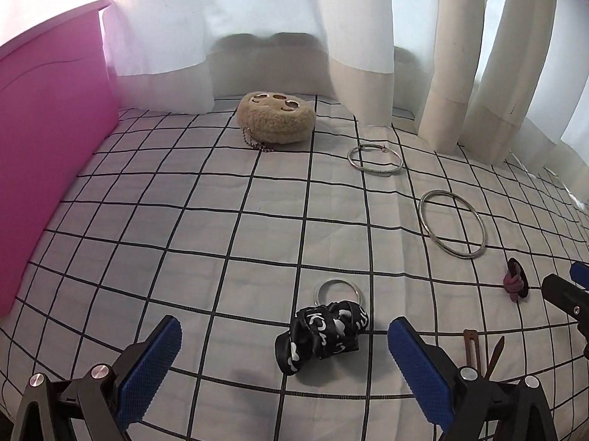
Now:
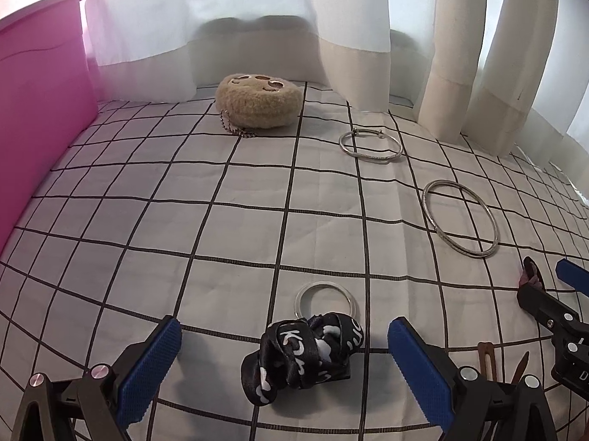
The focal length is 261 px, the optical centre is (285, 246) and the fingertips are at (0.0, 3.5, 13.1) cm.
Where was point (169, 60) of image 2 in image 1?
[189, 74]
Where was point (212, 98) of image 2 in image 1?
[230, 111]
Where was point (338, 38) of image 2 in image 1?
[347, 59]
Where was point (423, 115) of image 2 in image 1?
[423, 128]
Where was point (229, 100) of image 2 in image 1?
[250, 118]
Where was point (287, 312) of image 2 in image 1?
[308, 301]
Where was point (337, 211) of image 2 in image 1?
[347, 219]
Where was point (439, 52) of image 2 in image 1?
[438, 73]
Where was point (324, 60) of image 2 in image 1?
[334, 77]
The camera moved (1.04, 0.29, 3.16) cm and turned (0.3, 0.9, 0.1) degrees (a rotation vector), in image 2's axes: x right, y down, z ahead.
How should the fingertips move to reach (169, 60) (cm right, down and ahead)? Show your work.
In image 1: (189, 74)
Lens distortion: too large to triangulate
Depth by eye ≈ 20.0 cm
Right of the camera ≈ -12.1 cm
Down from the camera ≈ -19.4 cm
Offset = (right, down, depth) - fingertips = (-12.1, -19.4, 20.0) - (0.0, 3.5, 13.1) = (-12.1, -22.9, 6.9) cm
Between the fingers? no
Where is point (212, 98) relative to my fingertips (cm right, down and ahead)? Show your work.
In image 1: (230, 111)
Lens distortion: too large to triangulate
Depth by eye ≈ 24.4 cm
Right of the camera ≈ -8.0 cm
Down from the camera ≈ -16.2 cm
Offset = (right, down, depth) - fingertips = (-8.0, -16.2, 24.4) - (0.0, 3.5, 13.1) = (-8.0, -19.7, 11.3) cm
Between the fingers? no
